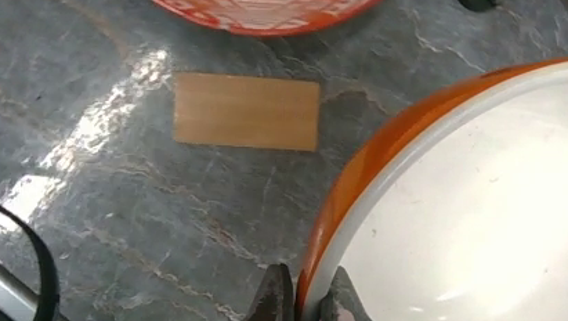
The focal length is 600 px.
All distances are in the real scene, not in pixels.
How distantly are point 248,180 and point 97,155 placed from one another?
2.24 inches

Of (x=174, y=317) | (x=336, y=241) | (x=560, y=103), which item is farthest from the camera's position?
(x=174, y=317)

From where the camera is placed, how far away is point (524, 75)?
11.3cm

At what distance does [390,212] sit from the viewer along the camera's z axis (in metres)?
0.16

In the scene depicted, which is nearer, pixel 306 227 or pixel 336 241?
pixel 336 241

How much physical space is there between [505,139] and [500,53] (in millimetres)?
107

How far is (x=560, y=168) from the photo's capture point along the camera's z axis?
160mm

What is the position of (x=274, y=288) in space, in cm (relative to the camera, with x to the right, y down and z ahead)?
(-0.2, 2.7, 12.3)

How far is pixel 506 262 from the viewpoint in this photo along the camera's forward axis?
0.17m

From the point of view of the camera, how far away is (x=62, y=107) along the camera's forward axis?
0.22m

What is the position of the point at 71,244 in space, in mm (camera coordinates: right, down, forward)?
(-80, 32, 227)

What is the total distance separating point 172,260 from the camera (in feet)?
0.76

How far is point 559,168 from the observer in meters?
0.16

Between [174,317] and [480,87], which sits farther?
[174,317]

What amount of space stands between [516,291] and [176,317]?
0.424ft

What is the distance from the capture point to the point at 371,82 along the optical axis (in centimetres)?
24.1

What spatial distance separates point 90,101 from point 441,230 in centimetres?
13.6

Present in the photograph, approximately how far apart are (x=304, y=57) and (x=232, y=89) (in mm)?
41

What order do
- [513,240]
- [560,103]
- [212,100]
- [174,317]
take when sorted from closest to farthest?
1. [560,103]
2. [513,240]
3. [212,100]
4. [174,317]

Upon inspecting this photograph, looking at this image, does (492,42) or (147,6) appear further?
(492,42)

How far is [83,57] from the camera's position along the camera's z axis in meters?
0.23

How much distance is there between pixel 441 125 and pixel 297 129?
10.4 cm

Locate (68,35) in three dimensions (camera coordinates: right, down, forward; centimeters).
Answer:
(-7.7, -4.5, 22.4)
